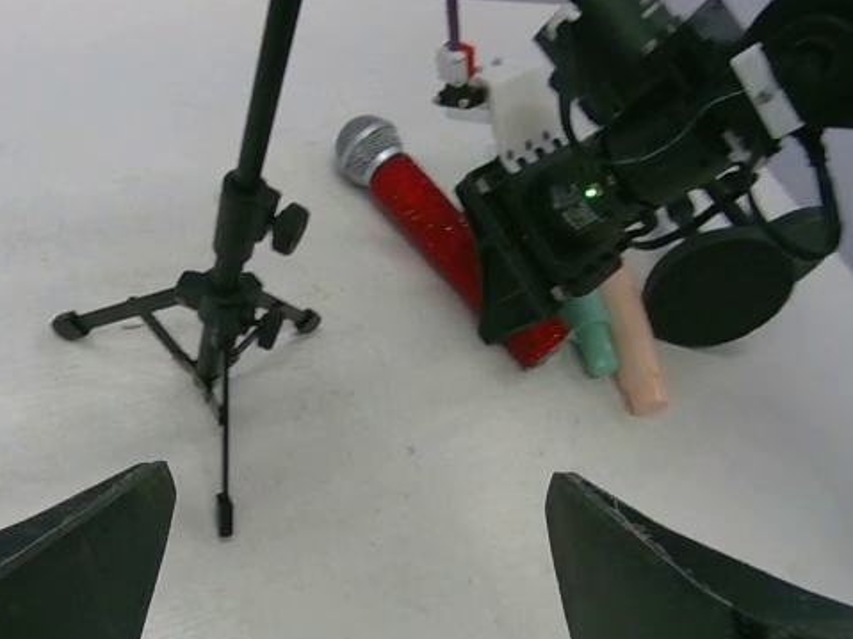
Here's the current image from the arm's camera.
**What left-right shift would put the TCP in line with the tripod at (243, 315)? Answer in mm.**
It's 63 millimetres left.

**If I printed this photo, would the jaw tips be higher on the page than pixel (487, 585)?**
Yes.

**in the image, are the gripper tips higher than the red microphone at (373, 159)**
No.

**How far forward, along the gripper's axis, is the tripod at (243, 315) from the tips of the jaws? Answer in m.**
0.164 metres in the pointing direction.

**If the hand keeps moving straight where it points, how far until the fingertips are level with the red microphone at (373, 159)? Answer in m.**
Approximately 0.380 metres.

